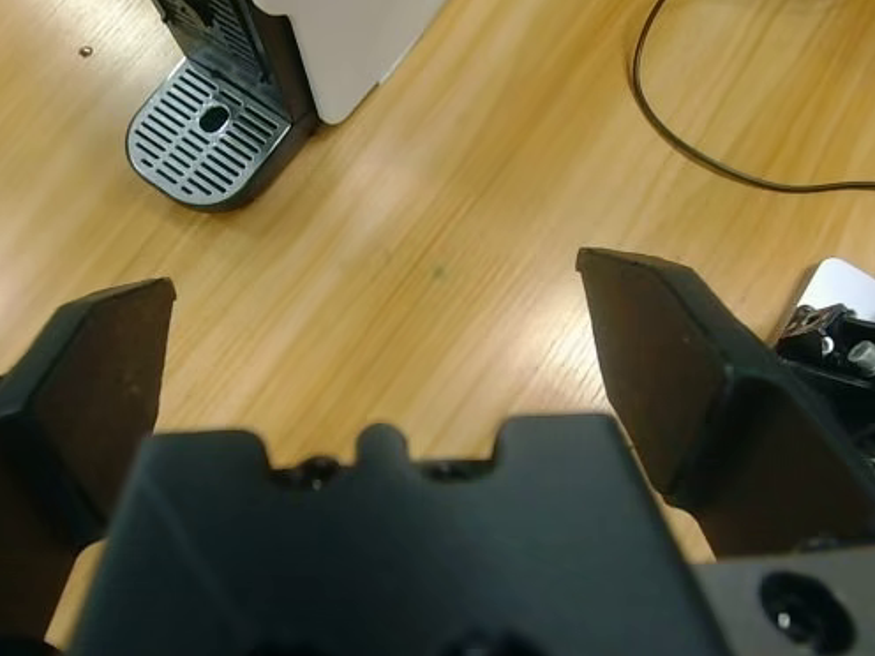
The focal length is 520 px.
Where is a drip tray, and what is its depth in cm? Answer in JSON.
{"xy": [200, 136], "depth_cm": 30.4}
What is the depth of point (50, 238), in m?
0.324
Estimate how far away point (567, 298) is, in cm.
29.6
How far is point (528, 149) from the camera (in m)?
0.317
